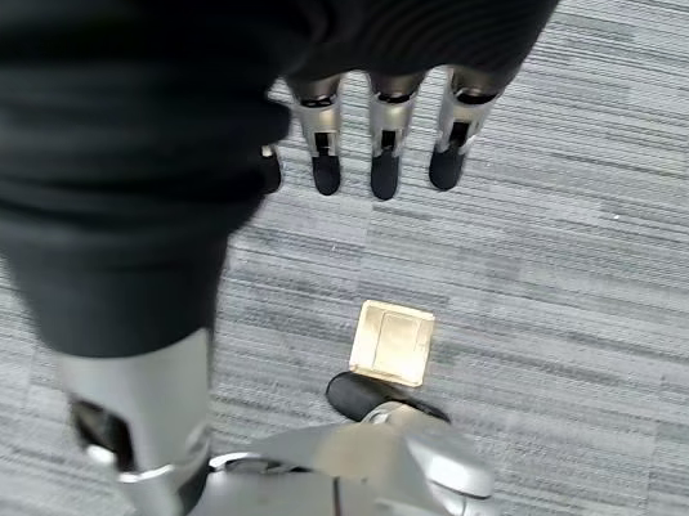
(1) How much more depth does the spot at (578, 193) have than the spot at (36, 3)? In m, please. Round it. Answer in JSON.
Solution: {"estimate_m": 0.55}
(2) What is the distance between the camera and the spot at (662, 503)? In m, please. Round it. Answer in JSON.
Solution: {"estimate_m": 0.52}
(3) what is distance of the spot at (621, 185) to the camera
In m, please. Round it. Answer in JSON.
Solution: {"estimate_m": 0.58}
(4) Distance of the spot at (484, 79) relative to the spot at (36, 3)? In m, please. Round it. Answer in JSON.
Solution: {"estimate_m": 0.10}
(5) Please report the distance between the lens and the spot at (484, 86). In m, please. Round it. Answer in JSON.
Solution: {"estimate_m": 0.12}
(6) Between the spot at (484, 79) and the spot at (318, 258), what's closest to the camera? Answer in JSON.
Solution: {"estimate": "spot at (484, 79)"}
